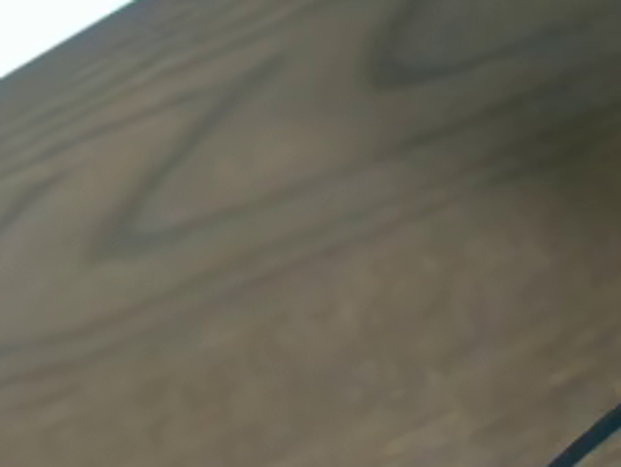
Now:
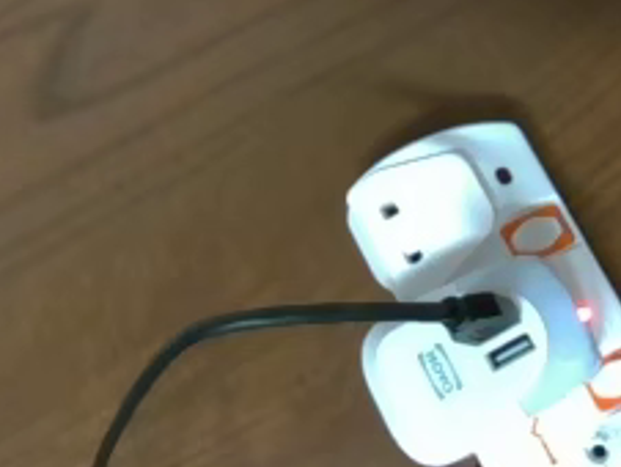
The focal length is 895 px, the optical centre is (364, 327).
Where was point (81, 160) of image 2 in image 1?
[426, 133]
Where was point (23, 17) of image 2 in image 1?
out of view
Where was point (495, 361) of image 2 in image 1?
out of view
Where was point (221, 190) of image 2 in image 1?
[607, 173]
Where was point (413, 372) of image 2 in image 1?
out of view
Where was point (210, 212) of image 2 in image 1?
[592, 197]
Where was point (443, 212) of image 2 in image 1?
out of view
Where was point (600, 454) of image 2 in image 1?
out of view
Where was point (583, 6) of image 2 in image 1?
out of view
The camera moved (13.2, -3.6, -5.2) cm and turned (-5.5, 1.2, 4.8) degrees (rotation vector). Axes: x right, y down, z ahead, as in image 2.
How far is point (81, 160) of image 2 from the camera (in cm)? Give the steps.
In image 1: (426, 133)
Lens distortion: small
Without the rotation = (426, 133) rotated by (5.5, -1.2, -4.8) degrees = (388, 37)
Disparity in x = 388 − 81 = 307 px
Pixels from centre = 388 − 364 = 24 px
Depth = (focal length × move right − pixels from centre × move ahead) ÷ disparity = (895 × 13.2 − 24 × (-5.2)) ÷ 307 = (11814 − (-124.8)) ÷ 307 = 11938.8 ÷ 307 = 38.9 cm
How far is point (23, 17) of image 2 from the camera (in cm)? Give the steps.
In image 1: out of view, so can't triangulate
Depth ≈ 40.5 cm
